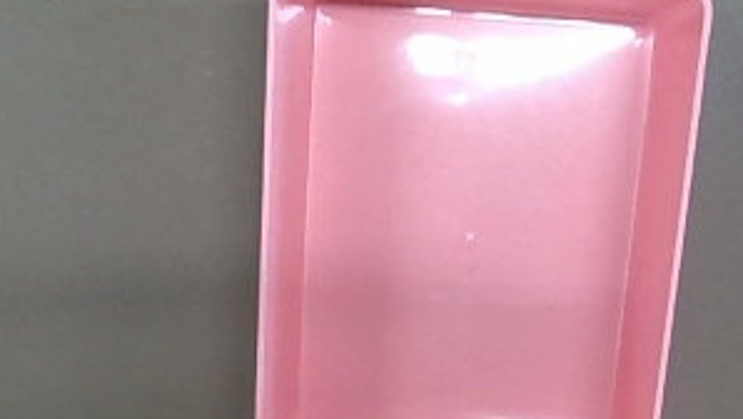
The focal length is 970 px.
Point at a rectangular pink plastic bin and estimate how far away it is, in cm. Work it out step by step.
Location: (482, 143)
Edge pixels: (263, 231), (678, 261)
Size in the image = √((678 − 263)² + (261 − 231)²) = 416 px
Physical size ≈ 25.2 cm
Depth = focal length × physical size ÷ size in the image = 970 × 25.2 ÷ 416 = 58.8 cm
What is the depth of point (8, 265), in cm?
66.7
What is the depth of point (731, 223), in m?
0.643
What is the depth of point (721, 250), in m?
0.648
